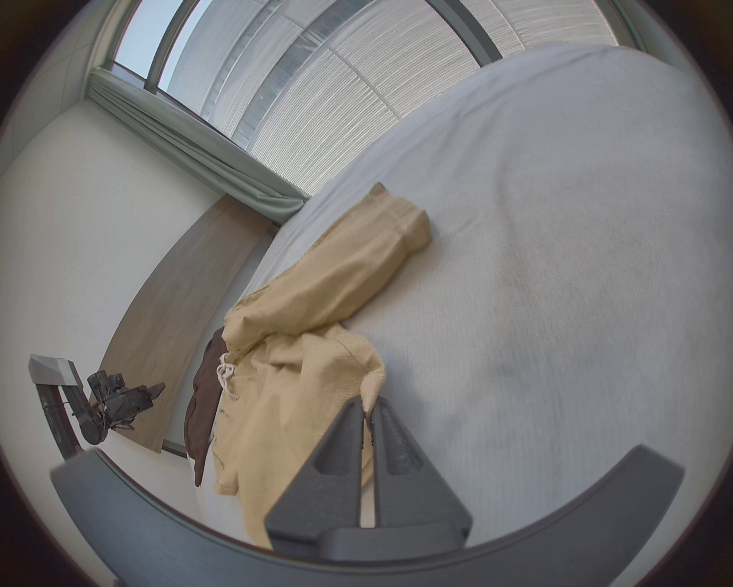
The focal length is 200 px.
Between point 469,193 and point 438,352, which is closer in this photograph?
point 438,352

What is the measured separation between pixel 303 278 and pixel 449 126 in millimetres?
382

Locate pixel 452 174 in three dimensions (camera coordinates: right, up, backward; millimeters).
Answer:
(98, 136, -191)

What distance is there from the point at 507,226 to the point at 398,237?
0.085 meters

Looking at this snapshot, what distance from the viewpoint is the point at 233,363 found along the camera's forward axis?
0.351 metres

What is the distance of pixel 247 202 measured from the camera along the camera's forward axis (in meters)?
1.074

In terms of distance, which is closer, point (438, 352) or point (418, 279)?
point (438, 352)

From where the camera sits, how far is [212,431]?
0.323 meters

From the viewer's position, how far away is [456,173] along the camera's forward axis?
0.188m

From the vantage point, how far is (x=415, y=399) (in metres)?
0.101

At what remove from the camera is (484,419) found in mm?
72

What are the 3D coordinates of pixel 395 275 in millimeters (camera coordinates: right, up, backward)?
(25, 16, -170)

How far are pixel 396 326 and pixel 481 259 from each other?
0.240 feet

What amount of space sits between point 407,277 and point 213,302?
43.44 inches

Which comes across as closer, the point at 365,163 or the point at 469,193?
the point at 469,193

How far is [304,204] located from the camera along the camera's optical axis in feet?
3.859

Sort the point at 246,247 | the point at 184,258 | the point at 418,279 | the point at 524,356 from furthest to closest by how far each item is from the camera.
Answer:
the point at 246,247 > the point at 184,258 > the point at 418,279 > the point at 524,356

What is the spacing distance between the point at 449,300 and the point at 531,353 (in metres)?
0.057

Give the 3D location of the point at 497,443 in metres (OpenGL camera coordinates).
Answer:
(0.056, -0.063, -0.062)

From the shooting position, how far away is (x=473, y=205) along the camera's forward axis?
0.143m

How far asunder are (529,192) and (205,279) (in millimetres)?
1245

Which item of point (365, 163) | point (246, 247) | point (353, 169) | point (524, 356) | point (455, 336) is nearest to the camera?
point (524, 356)

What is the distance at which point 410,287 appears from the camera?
150 millimetres
